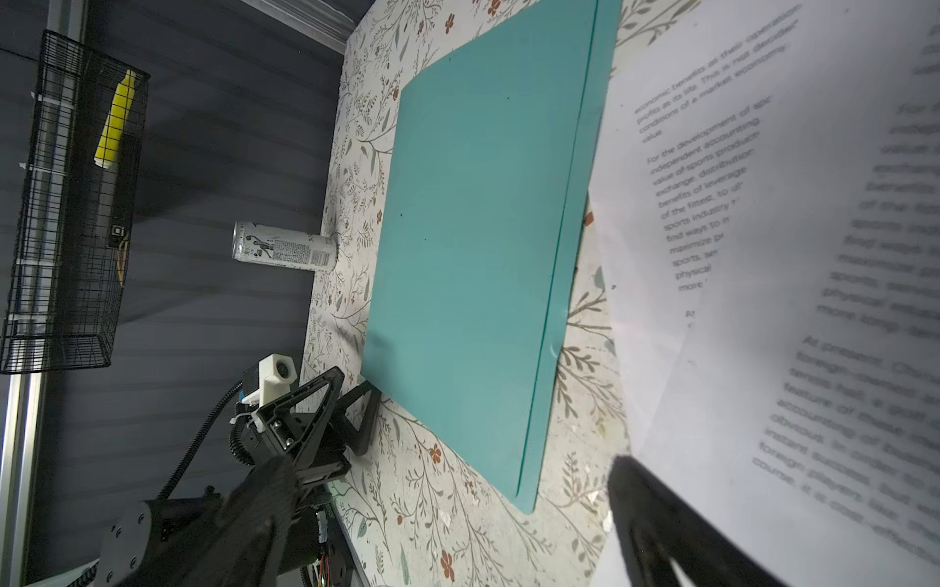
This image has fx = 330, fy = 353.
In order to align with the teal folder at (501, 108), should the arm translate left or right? right
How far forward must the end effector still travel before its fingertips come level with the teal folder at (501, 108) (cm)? 22.4
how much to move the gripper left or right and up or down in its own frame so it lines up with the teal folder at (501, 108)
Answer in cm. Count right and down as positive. [4.1, -8.8]
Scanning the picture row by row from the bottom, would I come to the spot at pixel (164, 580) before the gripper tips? yes
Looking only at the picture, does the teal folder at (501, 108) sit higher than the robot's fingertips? yes
